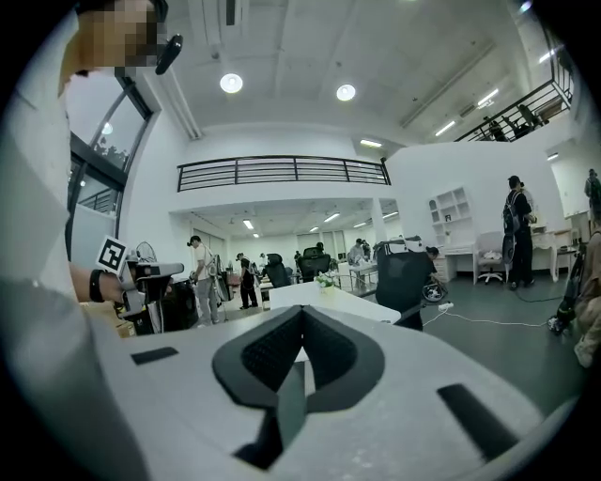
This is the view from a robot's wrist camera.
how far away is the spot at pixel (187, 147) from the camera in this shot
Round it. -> 310 cm from the camera.
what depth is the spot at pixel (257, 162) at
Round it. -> 338 cm or so.
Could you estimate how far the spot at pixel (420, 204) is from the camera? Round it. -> The spot at pixel (420, 204) sits about 294 cm away.
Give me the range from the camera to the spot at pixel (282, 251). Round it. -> Roughly 624 cm from the viewpoint.
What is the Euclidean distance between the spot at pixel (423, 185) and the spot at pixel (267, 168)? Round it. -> About 400 cm.
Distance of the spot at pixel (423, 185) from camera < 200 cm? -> no
